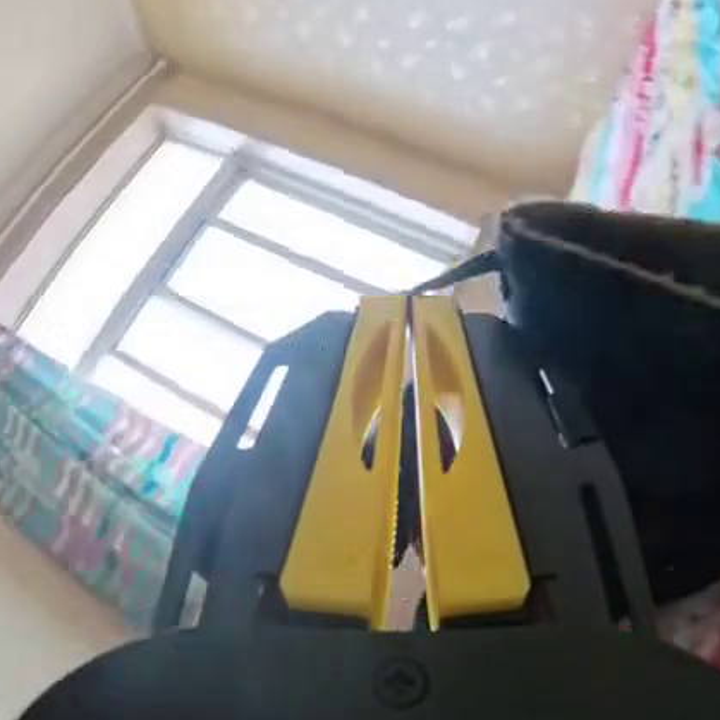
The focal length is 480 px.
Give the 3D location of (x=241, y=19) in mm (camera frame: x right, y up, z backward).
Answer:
(-696, 1858, -2213)

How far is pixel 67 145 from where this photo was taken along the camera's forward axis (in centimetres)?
254.5

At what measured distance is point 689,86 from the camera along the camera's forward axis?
0.75 m

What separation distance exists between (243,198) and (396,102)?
1120mm

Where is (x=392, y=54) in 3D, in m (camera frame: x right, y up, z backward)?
(0.140, 1.479, -2.038)

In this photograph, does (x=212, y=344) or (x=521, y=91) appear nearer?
(x=521, y=91)

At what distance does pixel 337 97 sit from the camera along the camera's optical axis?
2.46 m

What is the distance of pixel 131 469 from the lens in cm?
189.0

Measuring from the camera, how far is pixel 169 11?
2.35m

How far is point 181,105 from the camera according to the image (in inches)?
106.40

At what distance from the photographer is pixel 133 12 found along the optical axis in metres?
2.47

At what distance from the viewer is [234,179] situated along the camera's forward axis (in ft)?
9.41

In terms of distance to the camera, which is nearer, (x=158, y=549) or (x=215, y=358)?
(x=158, y=549)

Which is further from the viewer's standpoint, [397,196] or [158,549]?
[397,196]

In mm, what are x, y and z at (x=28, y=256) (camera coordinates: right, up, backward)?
(-1967, 557, -2426)

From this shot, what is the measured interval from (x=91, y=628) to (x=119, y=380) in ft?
4.24

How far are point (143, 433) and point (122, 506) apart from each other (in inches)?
13.37

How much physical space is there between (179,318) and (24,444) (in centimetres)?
104.9

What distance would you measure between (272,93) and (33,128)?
1532mm

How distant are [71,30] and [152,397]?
228.2 centimetres

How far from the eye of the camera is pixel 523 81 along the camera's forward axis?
1846mm
